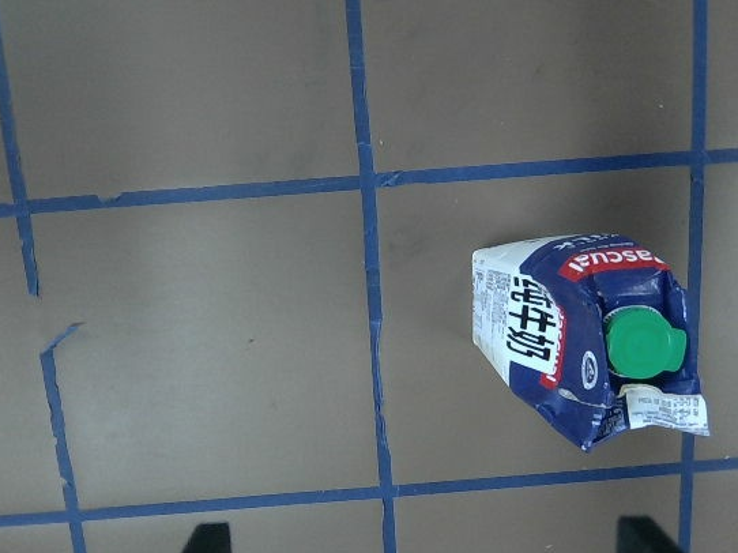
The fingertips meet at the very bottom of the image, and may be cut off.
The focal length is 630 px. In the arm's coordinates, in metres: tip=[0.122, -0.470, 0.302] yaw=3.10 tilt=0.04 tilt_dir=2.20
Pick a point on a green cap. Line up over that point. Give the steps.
Green cap: at (644, 346)
Where the gripper would land: (379, 323)
Gap right in the picture ≈ 0.111 m
Gap up in the picture ≈ 0.019 m, ignoring height (the point only appears below the landing spot because of the viewpoint)
Picture right, in the arm's axes = (cos(yaw), sin(yaw)) = (cos(3.10), sin(3.10)) = (-0.999, 0.042)
Picture up, in the arm's axes = (-sin(yaw), cos(yaw)) = (-0.042, -0.999)
Move = gap right × picture right + gap up × picture up = 0.111 × (-0.999, 0.042) + 0.019 × (-0.042, -0.999) = (-0.112, -0.014) m
Goal = tip + move = (0.122, -0.470) + (-0.112, -0.014) = (0.010, -0.484) m
Distance to move = √((-0.112)² + (-0.014)²) = 0.113 m
Already lined up (within 0.02 m)? 0.113 ≥ 0.02, so no
